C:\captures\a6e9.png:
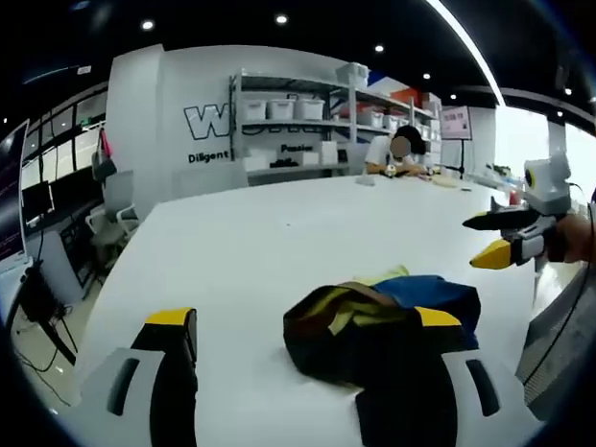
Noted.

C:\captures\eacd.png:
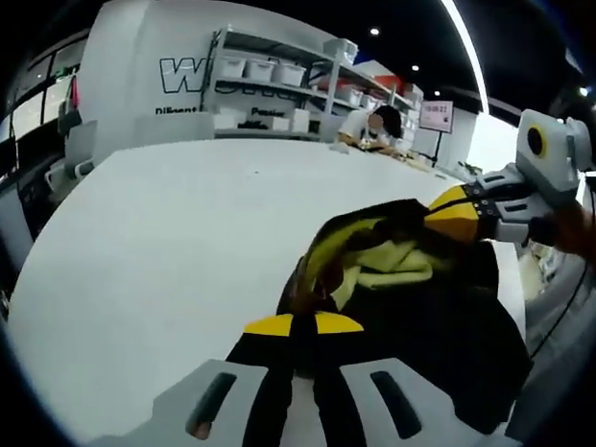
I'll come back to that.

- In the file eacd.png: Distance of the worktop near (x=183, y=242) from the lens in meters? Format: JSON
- {"answer_m": 0.20}
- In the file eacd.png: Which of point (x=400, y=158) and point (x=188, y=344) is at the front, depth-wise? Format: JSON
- {"answer": "point (x=188, y=344)"}
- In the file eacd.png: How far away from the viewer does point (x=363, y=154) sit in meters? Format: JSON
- {"answer_m": 1.07}
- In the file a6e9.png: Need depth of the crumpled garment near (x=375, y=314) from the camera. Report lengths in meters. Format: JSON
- {"answer_m": 0.18}
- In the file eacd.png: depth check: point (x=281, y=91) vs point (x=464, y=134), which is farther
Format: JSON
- {"answer": "point (x=464, y=134)"}
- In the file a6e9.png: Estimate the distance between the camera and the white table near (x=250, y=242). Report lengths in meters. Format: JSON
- {"answer_m": 0.46}
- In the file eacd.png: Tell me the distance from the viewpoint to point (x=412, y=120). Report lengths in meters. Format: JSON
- {"answer_m": 3.74}
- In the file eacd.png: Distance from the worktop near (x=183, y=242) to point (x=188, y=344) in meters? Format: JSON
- {"answer_m": 0.12}
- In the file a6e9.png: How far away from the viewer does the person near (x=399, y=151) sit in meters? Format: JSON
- {"answer_m": 1.40}
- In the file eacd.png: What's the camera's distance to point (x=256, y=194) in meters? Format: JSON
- {"answer_m": 0.34}
